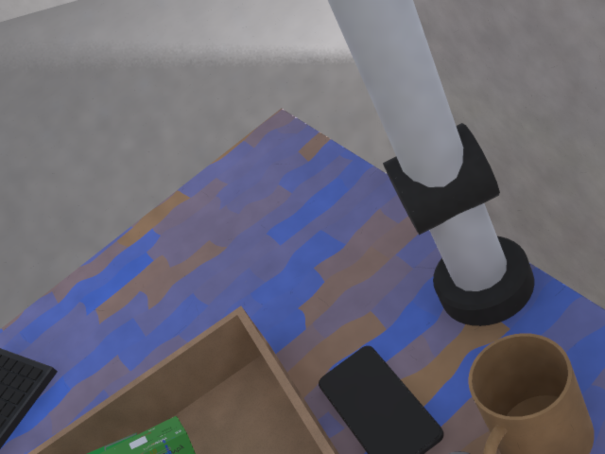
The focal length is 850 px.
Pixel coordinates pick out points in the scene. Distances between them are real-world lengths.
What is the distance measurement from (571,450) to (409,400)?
17.2 cm

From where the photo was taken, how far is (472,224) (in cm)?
80.9

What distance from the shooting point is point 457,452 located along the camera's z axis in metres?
0.750

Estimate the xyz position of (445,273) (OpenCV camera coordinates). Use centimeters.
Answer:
(15.1, 4.9, 90.1)

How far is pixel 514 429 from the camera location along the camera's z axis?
2.276 feet

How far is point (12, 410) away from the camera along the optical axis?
1065 millimetres

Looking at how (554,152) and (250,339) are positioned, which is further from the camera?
(554,152)

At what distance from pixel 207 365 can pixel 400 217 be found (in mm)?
296

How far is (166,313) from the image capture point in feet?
3.592

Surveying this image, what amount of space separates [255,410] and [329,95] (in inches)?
77.32

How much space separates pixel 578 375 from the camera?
2.620 ft

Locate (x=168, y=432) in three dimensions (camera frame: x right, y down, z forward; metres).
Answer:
(-0.123, 0.189, 0.776)

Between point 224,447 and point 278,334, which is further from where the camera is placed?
point 278,334

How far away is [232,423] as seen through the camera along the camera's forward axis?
0.922 meters

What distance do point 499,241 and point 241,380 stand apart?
0.324m

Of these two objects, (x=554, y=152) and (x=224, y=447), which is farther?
(x=554, y=152)

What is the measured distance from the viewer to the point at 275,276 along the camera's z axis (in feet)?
3.473
